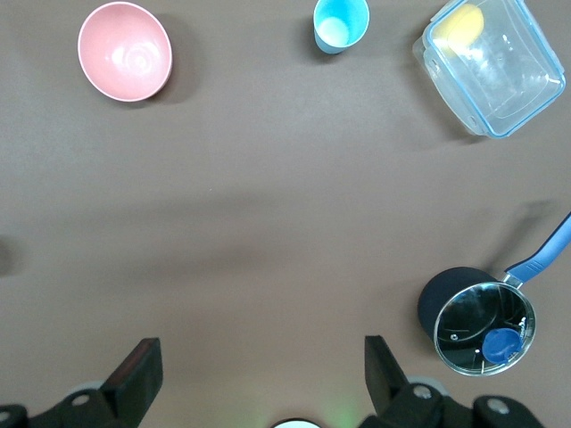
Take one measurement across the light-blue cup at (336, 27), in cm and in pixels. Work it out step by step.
Physical size ≈ 8.4 cm
Opposite edges: (314, 27), (367, 27)
Size in pixels = 367 - 314 = 53 px
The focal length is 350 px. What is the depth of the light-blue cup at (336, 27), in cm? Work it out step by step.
Depth = focal length * physical size / size in pixels = 350 * 8.4 / 53 = 55.5 cm
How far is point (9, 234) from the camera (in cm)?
61.2
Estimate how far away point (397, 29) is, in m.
0.55
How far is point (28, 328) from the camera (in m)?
0.65
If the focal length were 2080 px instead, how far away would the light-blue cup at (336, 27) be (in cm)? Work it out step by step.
Depth = focal length * physical size / size in pixels = 2080 * 8.4 / 53 = 329.7 cm
